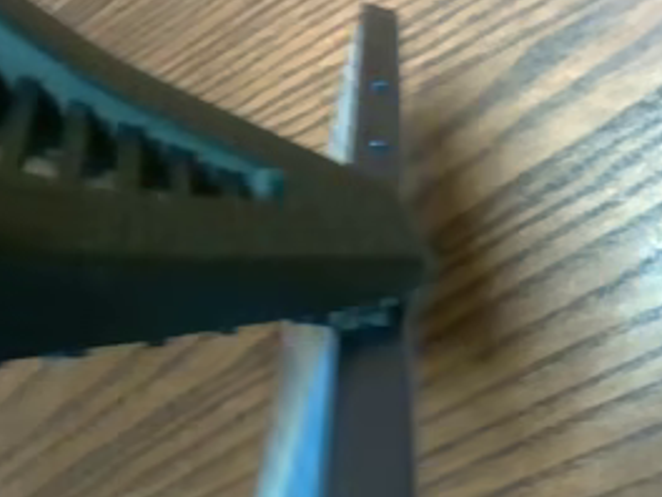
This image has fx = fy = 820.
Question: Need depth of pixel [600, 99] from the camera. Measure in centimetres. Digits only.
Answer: 18.2

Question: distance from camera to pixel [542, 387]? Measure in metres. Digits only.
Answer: 0.177

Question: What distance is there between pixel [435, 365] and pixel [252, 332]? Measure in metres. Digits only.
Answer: 0.054

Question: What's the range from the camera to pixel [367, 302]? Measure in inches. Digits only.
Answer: 3.0

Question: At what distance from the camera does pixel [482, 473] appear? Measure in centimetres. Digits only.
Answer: 18.0

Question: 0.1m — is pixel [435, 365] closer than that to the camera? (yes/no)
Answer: No.

